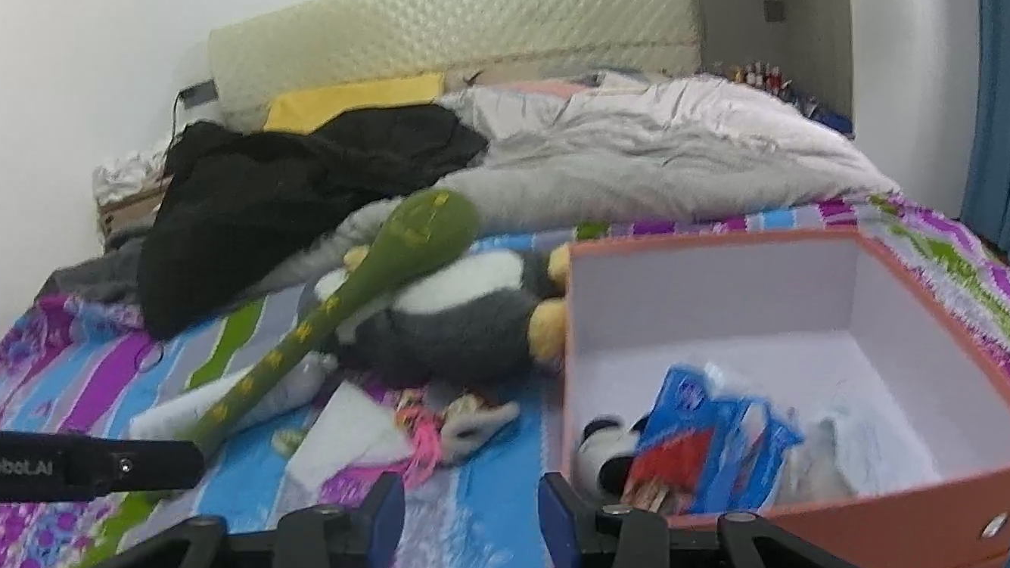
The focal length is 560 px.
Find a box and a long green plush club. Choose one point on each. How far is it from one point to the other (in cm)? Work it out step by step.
Box: at (820, 318), depth ~ 50.9 cm
Long green plush club: at (429, 230), depth ~ 54.2 cm
Gap across the image ~ 41.7 cm
Depth gap = 54.2 - 50.9 = 3.3 cm
Straight-line distance = sqrt(gap across the image**2 + depth gap**2) = sqrt(41.7**2 + 3.3**2) = 41.8 cm
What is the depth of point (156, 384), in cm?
63.7
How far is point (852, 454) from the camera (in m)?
0.337
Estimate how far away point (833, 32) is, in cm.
142.2
